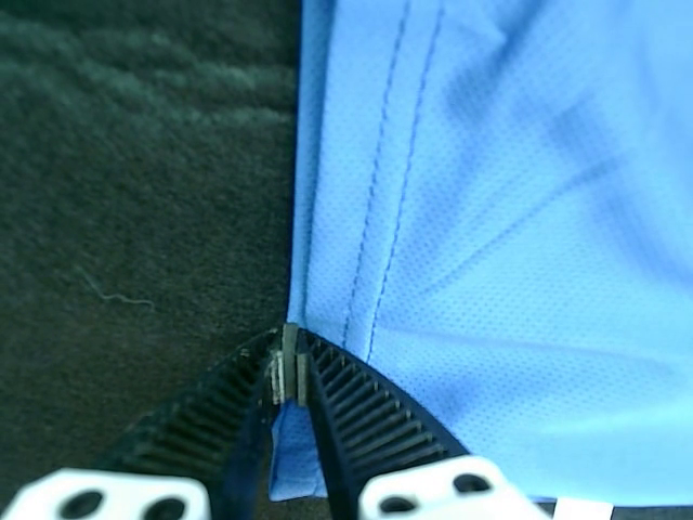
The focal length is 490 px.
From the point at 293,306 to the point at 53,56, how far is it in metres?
0.068

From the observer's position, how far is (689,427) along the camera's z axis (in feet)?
0.413

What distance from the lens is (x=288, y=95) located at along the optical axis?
9.5cm

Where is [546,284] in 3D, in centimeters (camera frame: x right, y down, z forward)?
(4.8, 0.7, 11.2)

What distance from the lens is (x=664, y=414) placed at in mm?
124

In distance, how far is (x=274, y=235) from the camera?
107mm

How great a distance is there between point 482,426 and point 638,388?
0.039 meters

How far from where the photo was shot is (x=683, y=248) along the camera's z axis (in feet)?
0.352

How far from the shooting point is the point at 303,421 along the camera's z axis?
124mm

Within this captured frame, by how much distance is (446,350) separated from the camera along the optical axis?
0.388ft

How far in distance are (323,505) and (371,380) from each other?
6.3 cm

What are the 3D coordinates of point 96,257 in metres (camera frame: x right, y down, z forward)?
(-0.052, 0.001, 0.108)

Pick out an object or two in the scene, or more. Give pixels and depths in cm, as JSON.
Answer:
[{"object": "blue shirt", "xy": [488, 216], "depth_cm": 10.3}]

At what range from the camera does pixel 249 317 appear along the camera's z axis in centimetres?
11.5

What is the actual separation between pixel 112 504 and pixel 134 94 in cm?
7.0
